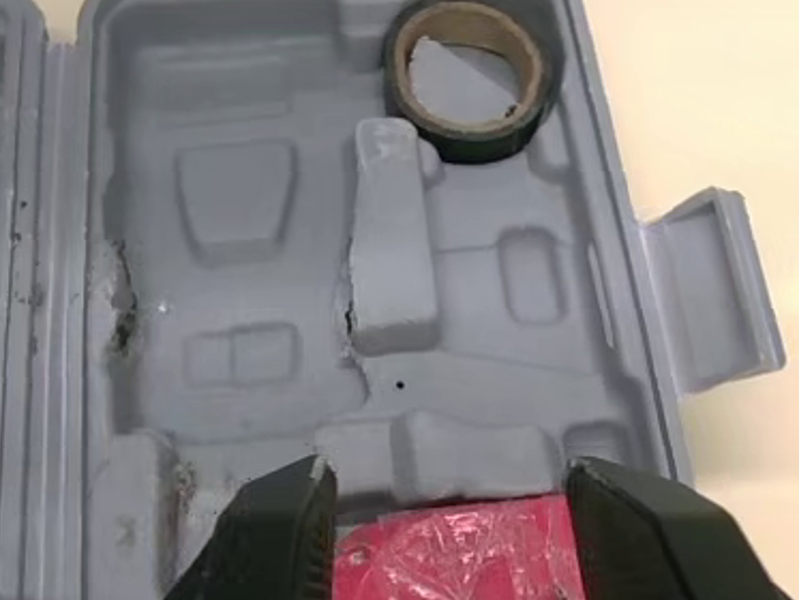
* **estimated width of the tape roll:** 44 mm.
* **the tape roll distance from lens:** 202 mm.
